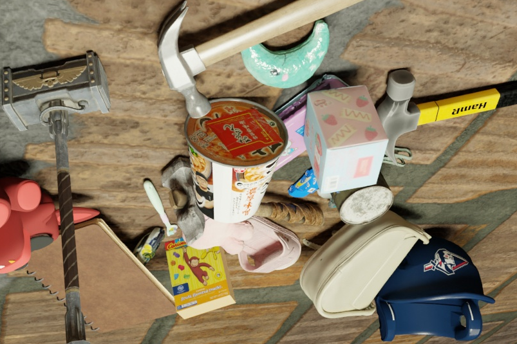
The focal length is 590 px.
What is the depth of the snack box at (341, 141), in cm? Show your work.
Edges: (346, 86), (346, 190)
Actual size ~ 13.0 cm
Size in the image = 190 - 86 = 104 px
Depth = focal length * actual size / size in the image = 590 * 13.0 / 104 = 73.8 cm
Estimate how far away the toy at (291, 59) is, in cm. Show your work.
Edges: (245, 67), (329, 34)
Actual size ~ 10.5 cm
Size in the image = sqrt((329 - 245)**2 + (67 - 34)**2) = 90 px
Depth = focal length * actual size / size in the image = 590 * 10.5 / 90 = 68.8 cm
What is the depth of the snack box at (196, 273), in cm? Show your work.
Edges: (181, 237), (199, 314)
Actual size ~ 13.3 cm
Size in the image = sqrt((199 - 181)**2 + (314 - 237)**2) = 79 px
Depth = focal length * actual size / size in the image = 590 * 13.3 / 79 = 99.3 cm
